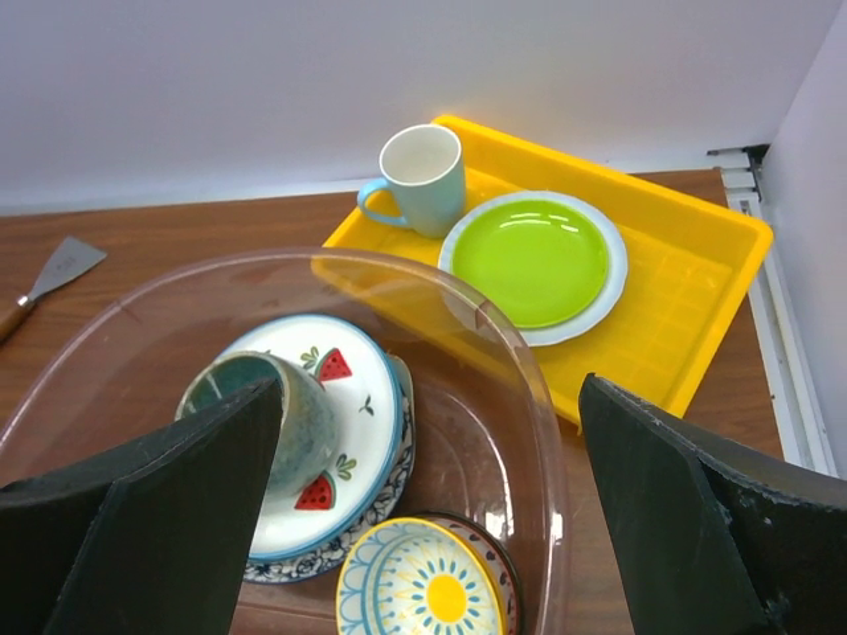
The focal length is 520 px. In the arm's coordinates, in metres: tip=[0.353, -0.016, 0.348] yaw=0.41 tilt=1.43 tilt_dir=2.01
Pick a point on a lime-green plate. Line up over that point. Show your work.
Lime-green plate: at (531, 252)
Spot straight below the gripper: (511, 552)
Error right in the picture ≈ 0.044 m
Error up in the picture ≈ 0.271 m
Picture right, in the arm's axes = (cos(yaw), sin(yaw)) = (cos(0.41), sin(0.41)) = (0.917, 0.399)
Picture up, in the arm's axes = (-sin(yaw), cos(yaw)) = (-0.399, 0.917)
Move = error right × picture right + error up × picture up = 0.044 × (0.917, 0.399) + 0.271 × (-0.399, 0.917) = (-0.068, 0.266) m
Goal = tip + move = (0.353, -0.016) + (-0.068, 0.266) = (0.285, 0.250) m
Length of the move = √((-0.068)² + 0.266²) = 0.275 m
Lined up already (within 0.02 m)? 0.275 ≥ 0.02, so no
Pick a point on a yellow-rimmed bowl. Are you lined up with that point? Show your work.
Yellow-rimmed bowl: at (410, 578)
Spot straight below the gripper: (511, 552)
Error right in the picture ≈ -0.070 m
Error up in the picture ≈ -0.024 m
Picture right, in the arm's axes = (cos(yaw), sin(yaw)) = (cos(0.41), sin(0.41)) = (0.917, 0.399)
Picture up, in the arm's axes = (-sin(yaw), cos(yaw)) = (-0.399, 0.917)
Move = error right × picture right + error up × picture up = -0.070 × (0.917, 0.399) + (-0.024) × (-0.399, 0.917) = (-0.055, -0.050) m
Goal = tip + move = (0.353, -0.016) + (-0.055, -0.050) = (0.298, -0.066) m
Length of the move = √((-0.055)² + (-0.050)²) = 0.074 m
Lined up (within 0.02 m)? 0.074 ≥ 0.02, so no
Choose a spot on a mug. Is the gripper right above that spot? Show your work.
Mug: at (421, 166)
Spot straight below the gripper: (511, 552)
Error right in the picture ≈ -0.056 m
Error up in the picture ≈ 0.355 m
Picture right, in the arm's axes = (cos(yaw), sin(yaw)) = (cos(0.41), sin(0.41)) = (0.917, 0.399)
Picture up, in the arm's axes = (-sin(yaw), cos(yaw)) = (-0.399, 0.917)
Move = error right × picture right + error up × picture up = -0.056 × (0.917, 0.399) + 0.355 × (-0.399, 0.917) = (-0.193, 0.303) m
Goal = tip + move = (0.353, -0.016) + (-0.193, 0.303) = (0.160, 0.287) m
Length of the move = √((-0.193)² + 0.303²) = 0.359 m
Lined up (within 0.02 m)? 0.359 ≥ 0.02, so no
